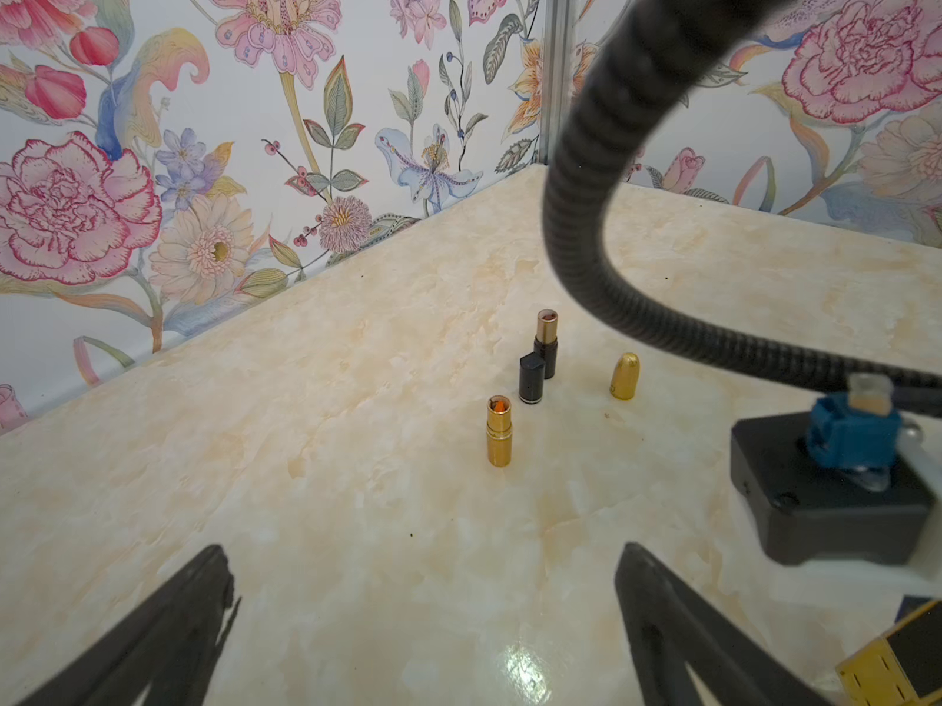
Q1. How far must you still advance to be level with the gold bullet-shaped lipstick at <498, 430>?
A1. 0.167 meters.

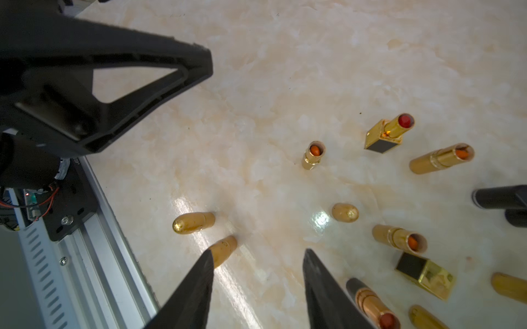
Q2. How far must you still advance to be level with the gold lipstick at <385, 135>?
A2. 0.123 meters.

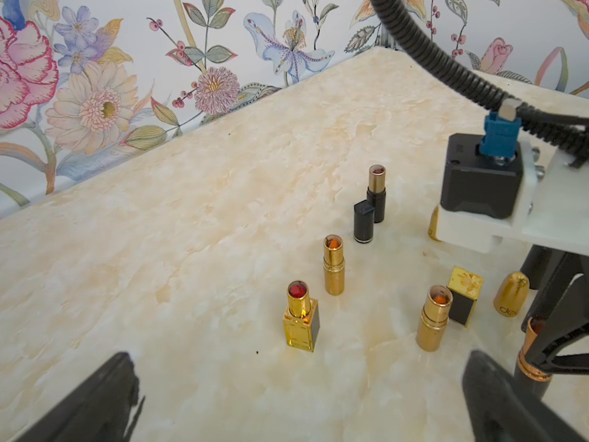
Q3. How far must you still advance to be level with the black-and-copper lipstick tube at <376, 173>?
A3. 0.252 meters.

